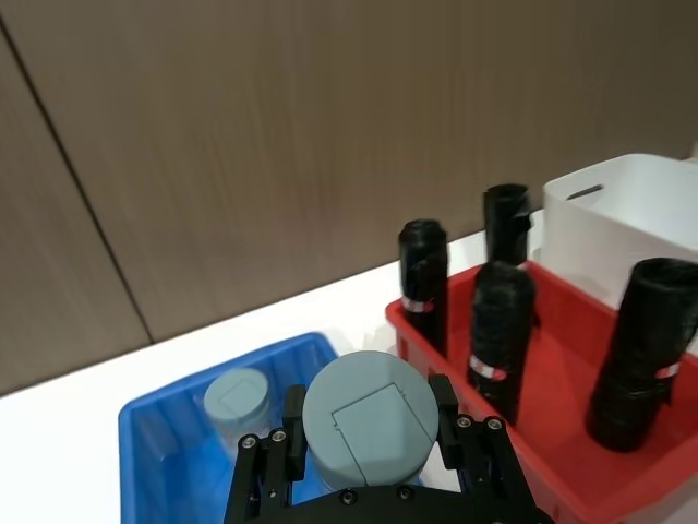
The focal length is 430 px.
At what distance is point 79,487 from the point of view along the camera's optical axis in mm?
353

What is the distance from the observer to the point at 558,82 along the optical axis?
1.951 ft

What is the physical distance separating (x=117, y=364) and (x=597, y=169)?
2.050ft

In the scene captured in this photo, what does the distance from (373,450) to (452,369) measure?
200 millimetres

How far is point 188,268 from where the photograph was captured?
0.477m

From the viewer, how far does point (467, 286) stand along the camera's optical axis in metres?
0.445

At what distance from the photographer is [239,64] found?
410 millimetres

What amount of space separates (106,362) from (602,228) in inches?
21.82

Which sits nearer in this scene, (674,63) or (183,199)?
(183,199)

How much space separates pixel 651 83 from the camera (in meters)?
0.674

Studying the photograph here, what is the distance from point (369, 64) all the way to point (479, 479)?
432 mm

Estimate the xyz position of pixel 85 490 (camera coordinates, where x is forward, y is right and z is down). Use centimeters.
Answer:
(35.0, -21.8, 19.2)

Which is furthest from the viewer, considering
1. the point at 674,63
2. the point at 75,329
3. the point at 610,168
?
the point at 674,63

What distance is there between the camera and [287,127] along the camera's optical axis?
18.01 inches

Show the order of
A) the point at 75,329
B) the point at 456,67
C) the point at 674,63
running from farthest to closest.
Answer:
the point at 674,63 → the point at 456,67 → the point at 75,329

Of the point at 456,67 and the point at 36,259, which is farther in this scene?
the point at 456,67

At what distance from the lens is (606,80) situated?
0.632m

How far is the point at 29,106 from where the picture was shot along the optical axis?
1.151ft

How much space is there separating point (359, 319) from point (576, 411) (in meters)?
0.240

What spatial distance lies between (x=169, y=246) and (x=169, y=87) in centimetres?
16.0

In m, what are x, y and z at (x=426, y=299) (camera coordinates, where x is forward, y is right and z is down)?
(0.368, 0.065, 0.036)

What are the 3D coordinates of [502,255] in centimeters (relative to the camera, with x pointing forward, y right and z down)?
(40.0, 14.1, -0.1)

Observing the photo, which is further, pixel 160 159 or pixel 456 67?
pixel 456 67
